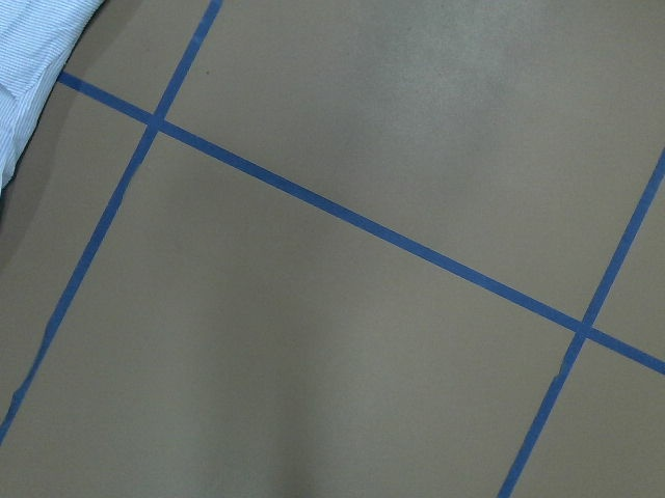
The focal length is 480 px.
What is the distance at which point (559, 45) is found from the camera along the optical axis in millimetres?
408

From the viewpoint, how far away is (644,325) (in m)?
0.41

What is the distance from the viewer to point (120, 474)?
400mm

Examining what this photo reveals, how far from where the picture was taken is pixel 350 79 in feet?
1.33

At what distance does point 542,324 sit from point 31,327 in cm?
42.8

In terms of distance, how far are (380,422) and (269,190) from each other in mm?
217

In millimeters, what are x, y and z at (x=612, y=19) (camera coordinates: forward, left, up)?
(409, -238, 196)

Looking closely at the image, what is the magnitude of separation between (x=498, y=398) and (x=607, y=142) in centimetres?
23.6

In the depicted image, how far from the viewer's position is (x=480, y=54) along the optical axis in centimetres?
40.7

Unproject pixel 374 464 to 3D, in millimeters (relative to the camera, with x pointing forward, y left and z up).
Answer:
(403, -34, -182)

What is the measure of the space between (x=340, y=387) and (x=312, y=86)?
255 millimetres

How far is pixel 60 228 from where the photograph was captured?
0.40 meters

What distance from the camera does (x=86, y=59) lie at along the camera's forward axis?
0.40 meters

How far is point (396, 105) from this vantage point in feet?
1.33

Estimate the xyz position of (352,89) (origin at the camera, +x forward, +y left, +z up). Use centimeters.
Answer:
(40.6, -1.6, 13.3)

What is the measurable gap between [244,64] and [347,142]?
0.11m

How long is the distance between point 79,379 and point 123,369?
37mm

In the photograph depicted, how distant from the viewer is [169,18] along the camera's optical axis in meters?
0.41
